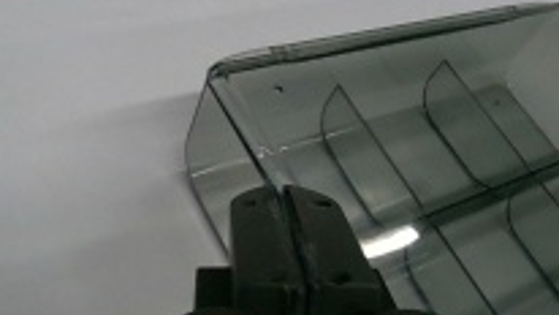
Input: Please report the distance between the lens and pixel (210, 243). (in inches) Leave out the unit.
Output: 8.0
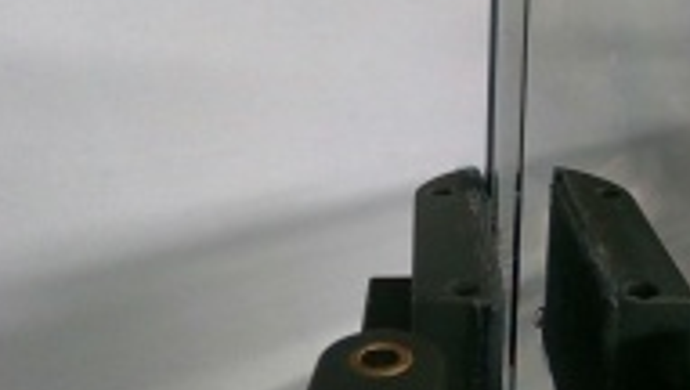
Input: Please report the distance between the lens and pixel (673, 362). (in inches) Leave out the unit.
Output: 2.8
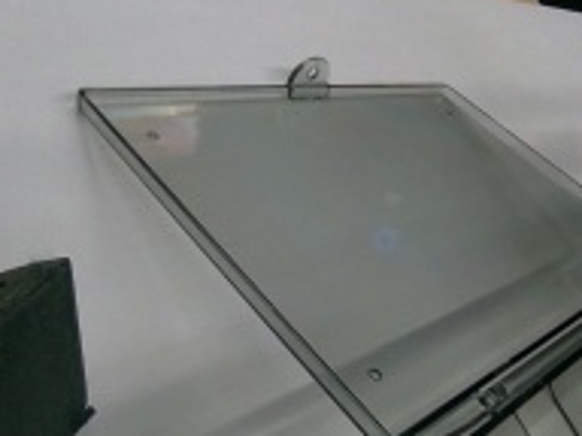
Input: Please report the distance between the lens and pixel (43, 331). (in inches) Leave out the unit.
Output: 3.0
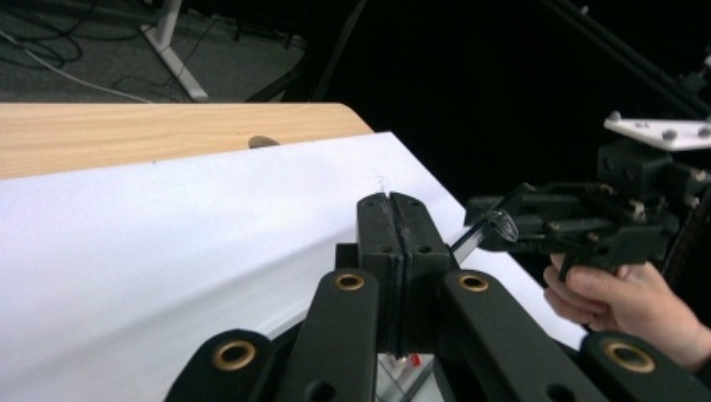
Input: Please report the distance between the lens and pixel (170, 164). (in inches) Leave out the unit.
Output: 12.1
